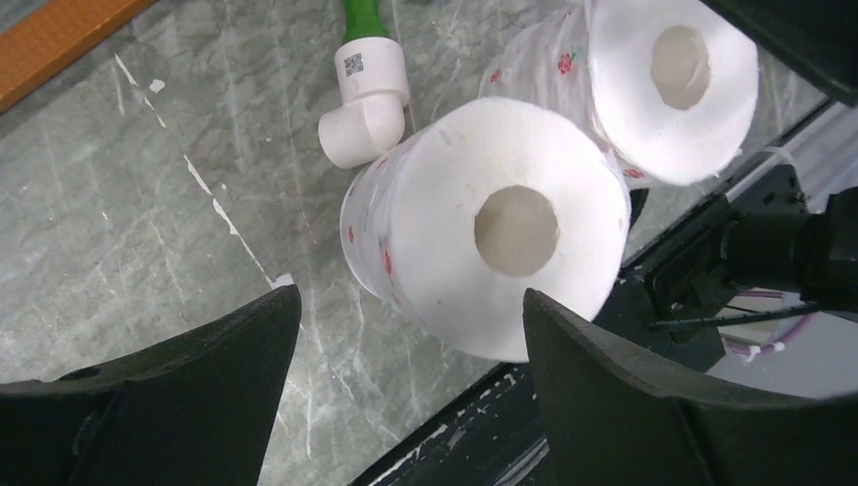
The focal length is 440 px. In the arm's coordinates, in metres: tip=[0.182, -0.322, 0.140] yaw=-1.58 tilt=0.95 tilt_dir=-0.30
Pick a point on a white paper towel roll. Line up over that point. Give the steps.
White paper towel roll: pixel (484, 217)
Spot straight below the gripper: (396, 292)
Gap right in the picture ~ 0.037 m
Gap up in the picture ~ 0.029 m
Picture right, in the arm's axes = (cos(yaw), sin(yaw)) = (cos(-1.58), sin(-1.58)) = (-0.009, -1.000)
Picture up, in the arm's axes = (-sin(yaw), cos(yaw)) = (1.000, -0.009)
Move = gap right * picture right + gap up * picture up = 0.037 * (-0.009, -1.000) + 0.029 * (1.000, -0.009) = (0.029, -0.037) m
Target = tip + move = (0.182, -0.322) + (0.029, -0.037) = (0.211, -0.359) m
Length of the move = sqrt(0.029**2 + (-0.037)**2) = 0.047 m
Lined up already (within 0.02 m)? 0.047 >= 0.02, so no
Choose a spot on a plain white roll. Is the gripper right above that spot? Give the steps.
Plain white roll: pixel (671, 56)
Spot straight below the gripper: (396, 292)
Gap right in the picture ~ 0.136 m
Gap up in the picture ~ 0.110 m
Picture right, in the arm's axes = (cos(yaw), sin(yaw)) = (cos(-1.58), sin(-1.58)) = (-0.009, -1.000)
Picture up, in the arm's axes = (-sin(yaw), cos(yaw)) = (1.000, -0.009)
Move = gap right * picture right + gap up * picture up = 0.136 * (-0.009, -1.000) + 0.110 * (1.000, -0.009) = (0.109, -0.137) m
Target = tip + move = (0.182, -0.322) + (0.109, -0.137) = (0.291, -0.459) m
Length of the move = sqrt(0.109**2 + (-0.137)**2) = 0.175 m
Lined up (within 0.02 m)? 0.175 >= 0.02, so no
